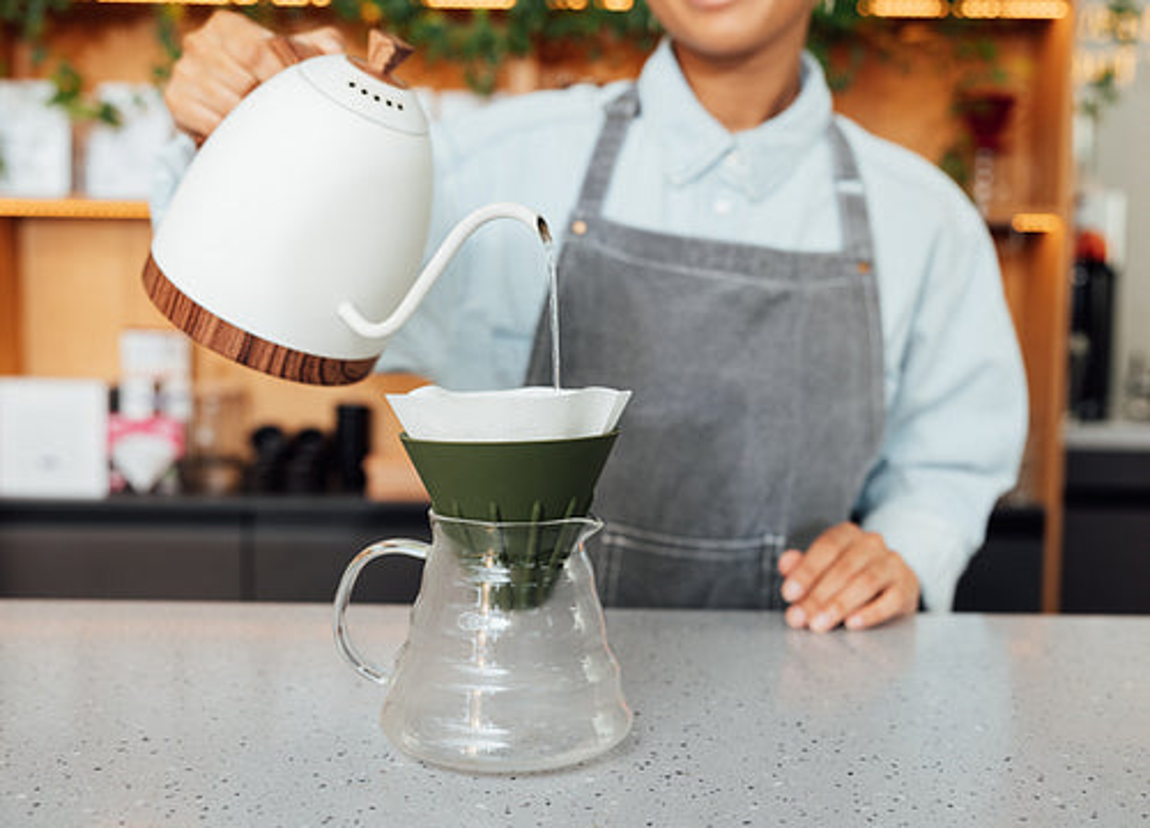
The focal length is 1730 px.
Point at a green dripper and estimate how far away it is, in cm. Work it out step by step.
Location: (514, 502)
Endpoints: (403, 447), (571, 530)
Apparent span = sqrt((571 - 403)**2 + (530 - 447)**2) = 187 px
Physical span ~ 8.8 cm
Distance = focal length * physical span / apparent span = 1730 * 8.8 / 187 = 81.4 cm
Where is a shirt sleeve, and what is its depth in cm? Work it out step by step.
Location: (951, 417)
Endpoints: (928, 606), (978, 219)
Apparent span = sqrt((978 - 928)**2 + (606 - 219)**2) = 390 px
Physical span ~ 31.3 cm
Distance = focal length * physical span / apparent span = 1730 * 31.3 / 390 = 138.8 cm
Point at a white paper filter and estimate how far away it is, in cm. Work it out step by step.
Location: (507, 412)
Endpoints: (396, 415), (622, 412)
Apparent span = sqrt((622 - 396)**2 + (415 - 412)**2) = 226 px
Physical span ~ 10.5 cm
Distance = focal length * physical span / apparent span = 1730 * 10.5 / 226 = 80.4 cm
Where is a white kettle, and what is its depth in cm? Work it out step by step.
Location: (309, 221)
Endpoints: (221, 350), (405, 47)
Apparent span = sqrt((405 - 221)**2 + (350 - 47)**2) = 354 px
Physical span ~ 18.7 cm
Distance = focal length * physical span / apparent span = 1730 * 18.7 / 354 = 91.4 cm
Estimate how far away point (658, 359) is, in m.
1.364
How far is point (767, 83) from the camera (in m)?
1.385
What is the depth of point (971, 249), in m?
1.419
